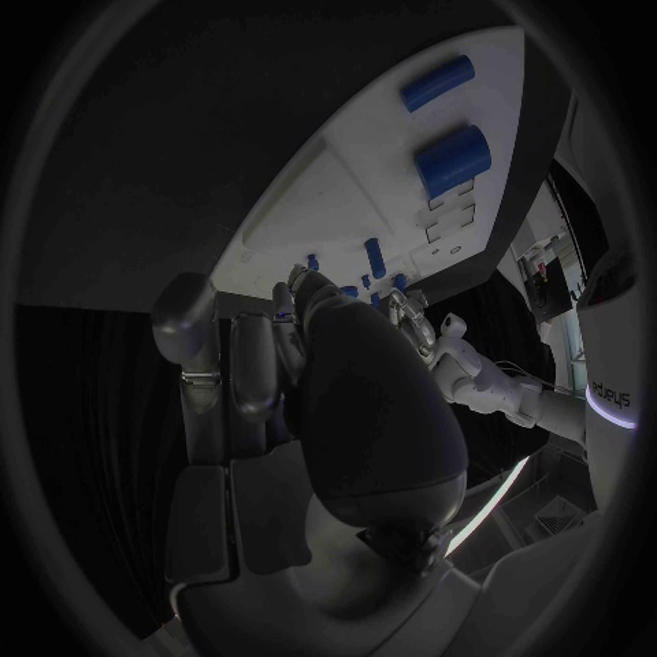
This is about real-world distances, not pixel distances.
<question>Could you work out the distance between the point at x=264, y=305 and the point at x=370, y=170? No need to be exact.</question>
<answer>27 centimetres.</answer>
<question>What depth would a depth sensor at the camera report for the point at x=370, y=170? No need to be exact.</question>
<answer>13 centimetres.</answer>
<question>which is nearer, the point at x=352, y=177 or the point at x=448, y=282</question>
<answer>The point at x=352, y=177.</answer>
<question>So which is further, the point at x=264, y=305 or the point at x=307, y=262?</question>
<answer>The point at x=264, y=305.</answer>
